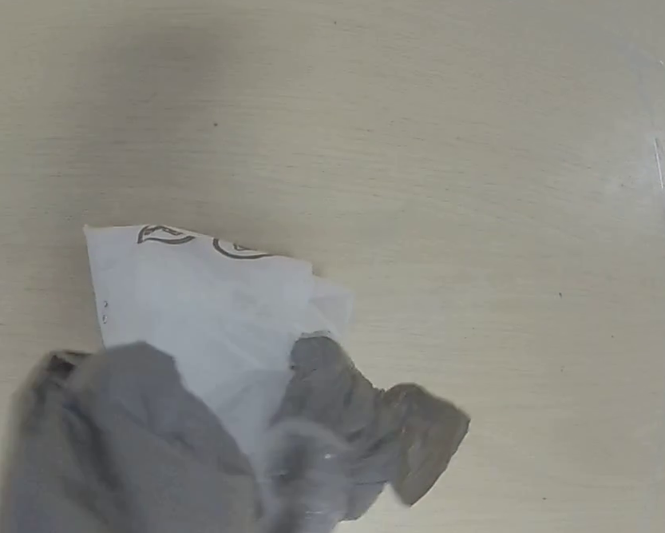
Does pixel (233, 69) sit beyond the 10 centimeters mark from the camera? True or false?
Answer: True.
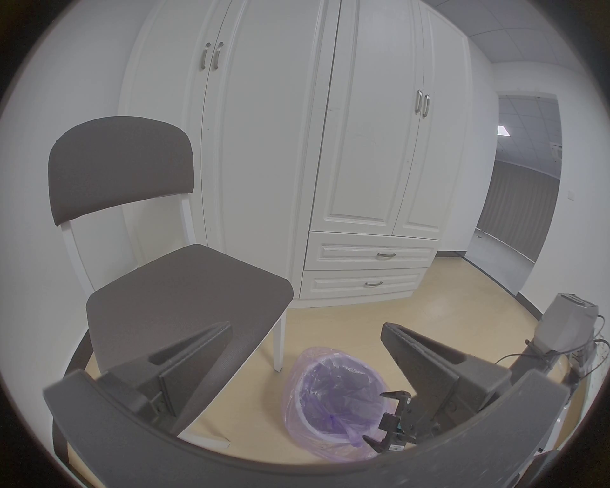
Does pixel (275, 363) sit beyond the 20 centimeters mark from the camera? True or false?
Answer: True.
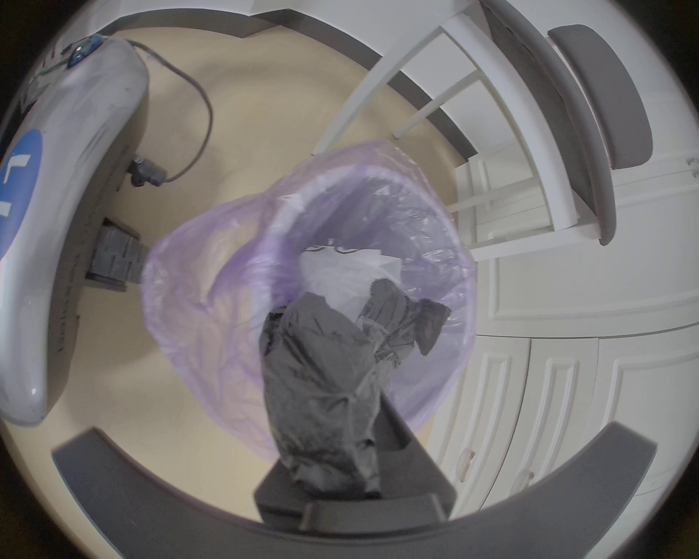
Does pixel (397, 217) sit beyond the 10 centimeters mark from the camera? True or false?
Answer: True.
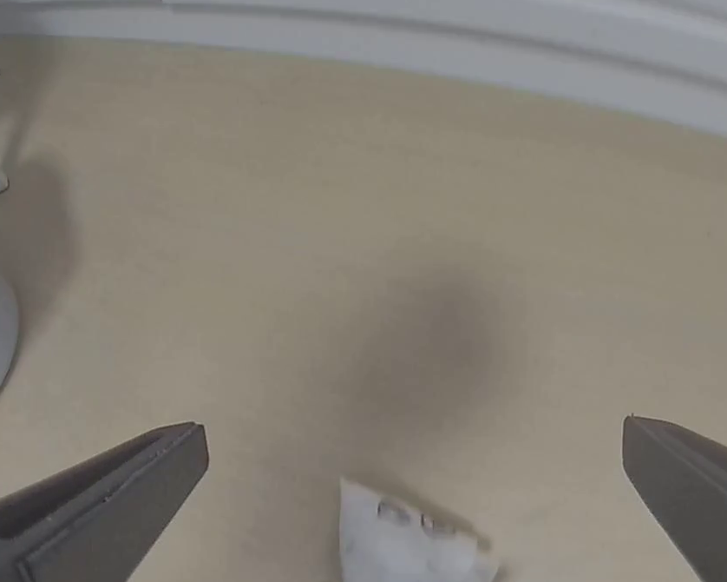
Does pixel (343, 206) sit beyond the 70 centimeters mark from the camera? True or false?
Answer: False.
